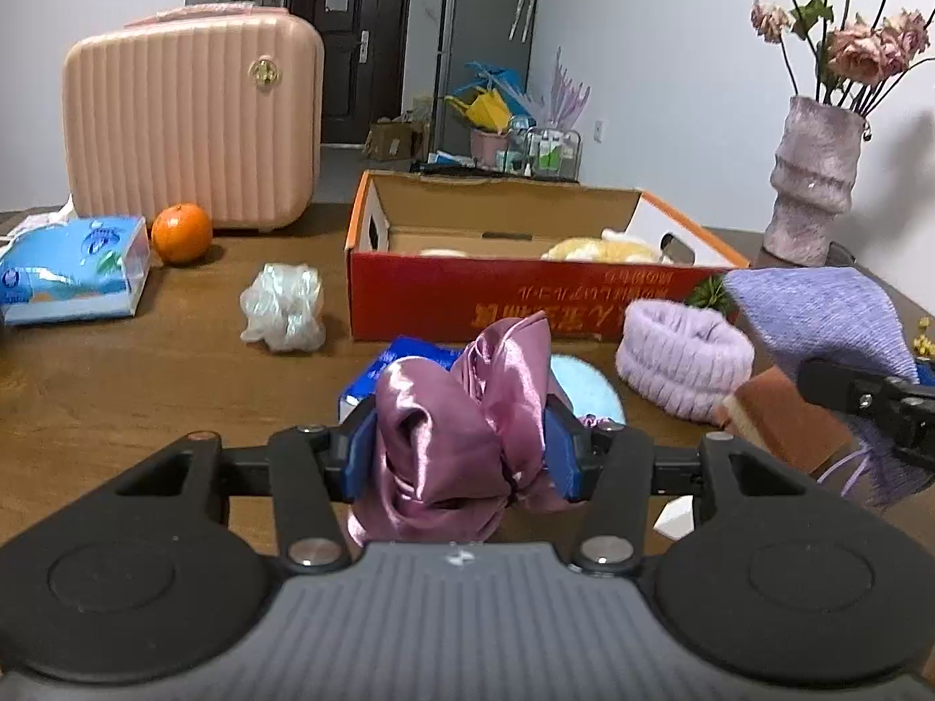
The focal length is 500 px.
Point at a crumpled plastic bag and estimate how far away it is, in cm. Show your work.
Pixel: (282, 308)
Endpoints: (280, 263), (283, 353)
Apparent size = sqrt((283 - 280)**2 + (353 - 263)**2) = 90 px
Actual size ~ 6.1 cm
Distance = focal length * actual size / apparent size = 500 * 6.1 / 90 = 33.9 cm
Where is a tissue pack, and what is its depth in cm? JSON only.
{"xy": [71, 271], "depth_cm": 30.6}
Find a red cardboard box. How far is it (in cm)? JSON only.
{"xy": [533, 297], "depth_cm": 35.2}
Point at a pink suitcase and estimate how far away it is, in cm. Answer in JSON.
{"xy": [192, 124], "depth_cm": 44.2}
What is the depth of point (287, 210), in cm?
50.4
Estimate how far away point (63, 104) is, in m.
0.396
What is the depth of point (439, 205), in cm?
54.7
